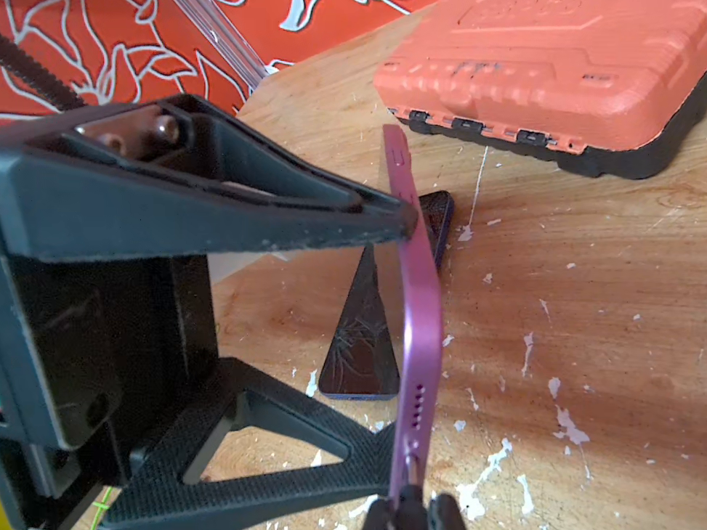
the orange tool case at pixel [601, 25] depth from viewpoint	26.2 cm.
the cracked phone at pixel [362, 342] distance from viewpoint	32.2 cm.
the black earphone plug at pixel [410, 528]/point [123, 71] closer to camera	The black earphone plug at pixel [410, 528].
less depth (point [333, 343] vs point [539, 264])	Point [539, 264].
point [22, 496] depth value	15.1 cm.
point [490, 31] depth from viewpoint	33.7 cm.
